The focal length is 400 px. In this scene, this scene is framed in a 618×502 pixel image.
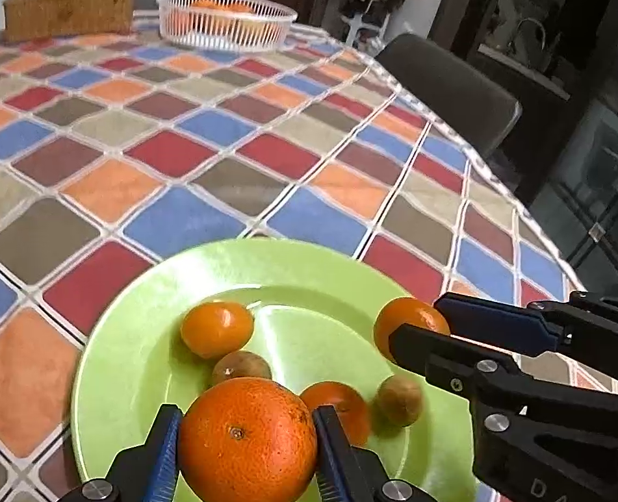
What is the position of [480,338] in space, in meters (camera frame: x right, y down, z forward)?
(0.074, 0.034, 0.157)

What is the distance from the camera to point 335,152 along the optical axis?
0.425 m

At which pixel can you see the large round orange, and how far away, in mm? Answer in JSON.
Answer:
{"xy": [247, 447], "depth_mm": 87}

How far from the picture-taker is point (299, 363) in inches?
8.53

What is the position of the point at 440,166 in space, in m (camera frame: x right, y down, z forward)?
(0.173, -0.113, 0.496)

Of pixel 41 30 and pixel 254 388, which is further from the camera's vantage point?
pixel 41 30

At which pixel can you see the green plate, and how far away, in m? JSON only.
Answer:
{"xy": [120, 392], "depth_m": 0.161}

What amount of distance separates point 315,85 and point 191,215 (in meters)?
0.392

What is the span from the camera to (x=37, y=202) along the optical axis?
0.254m

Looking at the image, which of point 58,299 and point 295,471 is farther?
point 58,299

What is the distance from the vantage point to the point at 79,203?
265 millimetres

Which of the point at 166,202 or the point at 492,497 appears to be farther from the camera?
the point at 166,202

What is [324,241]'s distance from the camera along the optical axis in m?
0.308

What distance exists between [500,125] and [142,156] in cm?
51.8

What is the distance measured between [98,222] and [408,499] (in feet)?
0.863

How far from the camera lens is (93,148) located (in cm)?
32.1

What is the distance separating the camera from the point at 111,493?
2.47 inches

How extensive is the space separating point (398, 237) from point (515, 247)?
0.172m

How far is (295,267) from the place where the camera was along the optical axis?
25.4cm
